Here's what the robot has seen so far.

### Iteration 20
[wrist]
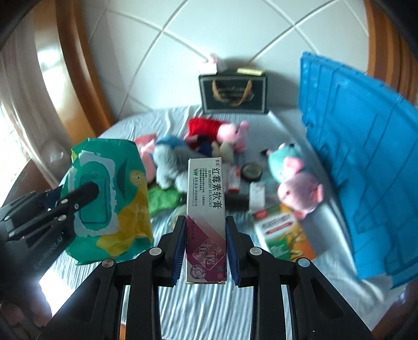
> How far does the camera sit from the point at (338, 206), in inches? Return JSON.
{"result_in": 11.2}
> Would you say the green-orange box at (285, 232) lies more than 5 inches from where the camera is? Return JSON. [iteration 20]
{"result": true}
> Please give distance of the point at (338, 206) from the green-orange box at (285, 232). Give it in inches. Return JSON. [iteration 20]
{"result_in": 6.7}

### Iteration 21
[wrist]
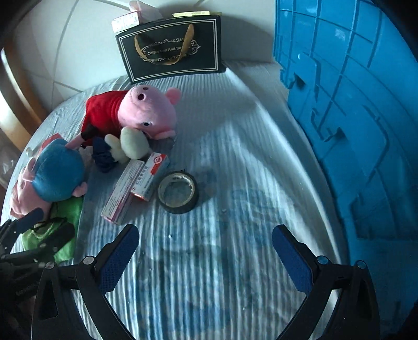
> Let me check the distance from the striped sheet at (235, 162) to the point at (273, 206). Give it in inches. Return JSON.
{"result_in": 3.3}
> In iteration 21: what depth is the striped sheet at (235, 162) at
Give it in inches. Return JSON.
{"result_in": 9.0}
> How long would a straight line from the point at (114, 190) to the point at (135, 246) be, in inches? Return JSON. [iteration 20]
{"result_in": 2.6}
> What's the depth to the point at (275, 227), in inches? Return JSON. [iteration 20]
{"result_in": 11.0}
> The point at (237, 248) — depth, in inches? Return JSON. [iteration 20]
{"result_in": 3.2}
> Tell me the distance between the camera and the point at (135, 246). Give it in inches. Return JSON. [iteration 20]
{"result_in": 6.2}
